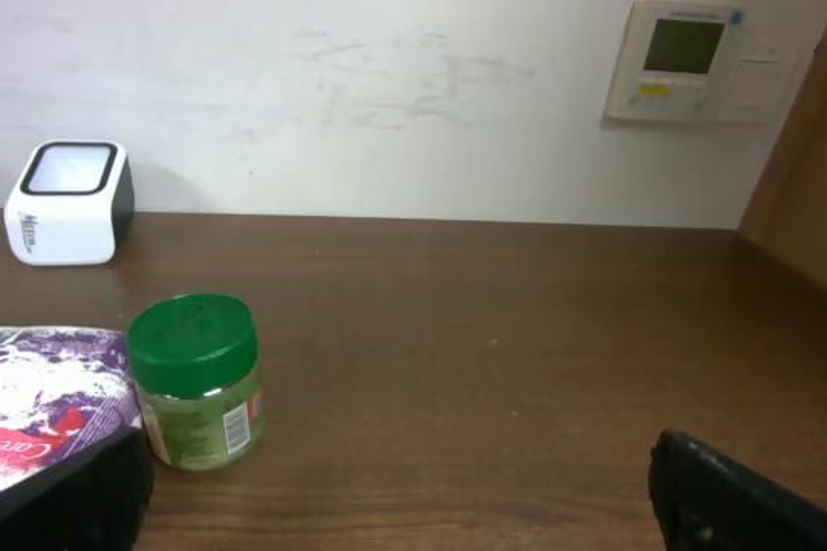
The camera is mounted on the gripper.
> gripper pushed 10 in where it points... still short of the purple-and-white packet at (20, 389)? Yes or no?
no
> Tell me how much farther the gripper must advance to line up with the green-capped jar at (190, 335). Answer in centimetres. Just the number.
15.3
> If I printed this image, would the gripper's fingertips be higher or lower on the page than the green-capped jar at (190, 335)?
lower
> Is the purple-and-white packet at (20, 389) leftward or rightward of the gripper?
left
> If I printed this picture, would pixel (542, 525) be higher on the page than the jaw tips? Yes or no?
no
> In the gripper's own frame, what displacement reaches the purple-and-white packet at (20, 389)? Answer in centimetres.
19.1 to the left, then 8.6 down, then 12.9 forward
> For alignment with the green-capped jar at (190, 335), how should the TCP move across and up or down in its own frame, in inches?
4.3 to the left, then 2.7 down
